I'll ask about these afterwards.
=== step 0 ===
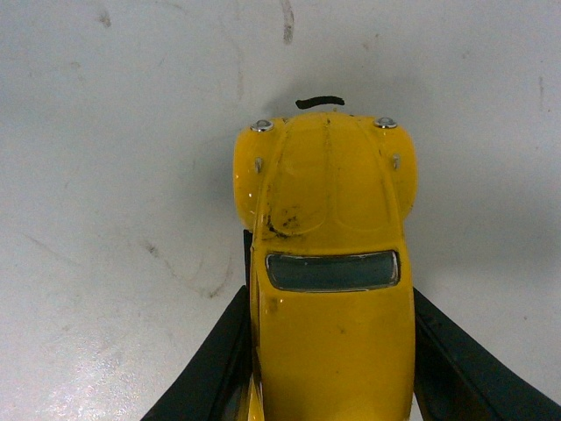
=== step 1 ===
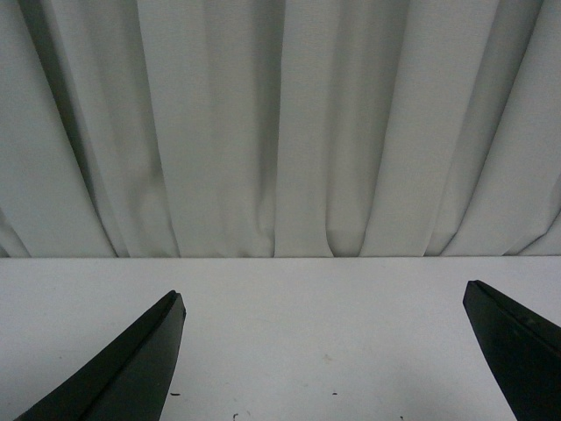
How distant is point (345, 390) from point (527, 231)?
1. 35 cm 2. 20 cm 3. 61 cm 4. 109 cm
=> 1. 35 cm
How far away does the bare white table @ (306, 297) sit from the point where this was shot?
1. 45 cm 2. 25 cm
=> 1. 45 cm
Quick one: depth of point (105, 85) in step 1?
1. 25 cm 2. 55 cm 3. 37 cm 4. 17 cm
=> 3. 37 cm
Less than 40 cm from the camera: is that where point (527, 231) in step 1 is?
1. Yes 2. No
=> 2. No
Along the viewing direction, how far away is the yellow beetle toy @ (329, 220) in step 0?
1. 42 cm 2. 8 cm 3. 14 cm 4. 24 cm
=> 2. 8 cm
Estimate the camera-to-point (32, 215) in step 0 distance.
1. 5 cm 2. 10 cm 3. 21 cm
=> 2. 10 cm
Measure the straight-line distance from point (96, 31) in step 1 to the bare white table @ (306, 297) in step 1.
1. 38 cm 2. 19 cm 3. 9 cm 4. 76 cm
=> 1. 38 cm
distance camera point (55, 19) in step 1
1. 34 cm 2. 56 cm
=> 1. 34 cm
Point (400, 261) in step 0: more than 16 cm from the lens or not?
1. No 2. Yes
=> 1. No
